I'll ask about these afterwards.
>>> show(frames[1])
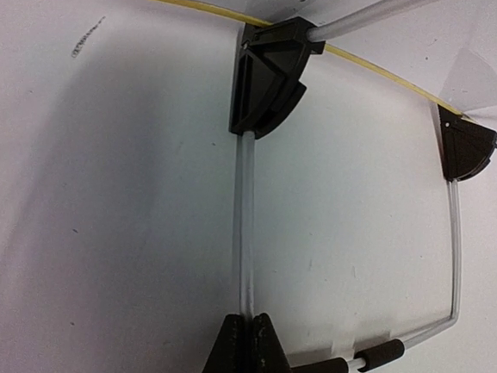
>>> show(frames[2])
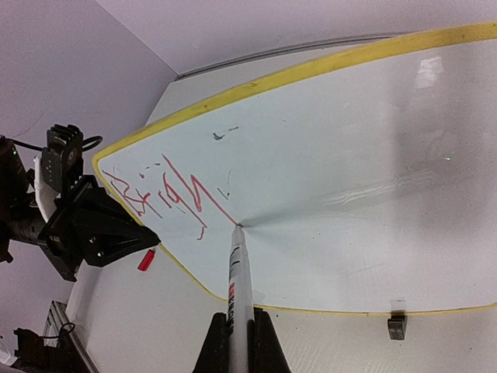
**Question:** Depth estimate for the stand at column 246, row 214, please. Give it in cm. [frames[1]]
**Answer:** It's about 11.0cm away.

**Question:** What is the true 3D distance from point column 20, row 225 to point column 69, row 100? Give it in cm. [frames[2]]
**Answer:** The distance is about 43.9cm.

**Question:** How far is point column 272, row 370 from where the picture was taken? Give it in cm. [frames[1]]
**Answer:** About 6.3cm.

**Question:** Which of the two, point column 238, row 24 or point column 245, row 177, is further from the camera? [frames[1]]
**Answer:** Point column 238, row 24 is further.

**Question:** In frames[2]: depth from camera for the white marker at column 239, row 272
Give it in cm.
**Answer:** The white marker at column 239, row 272 sits about 11.8cm away.

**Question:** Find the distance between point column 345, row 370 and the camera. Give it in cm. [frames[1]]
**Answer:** About 9.7cm.

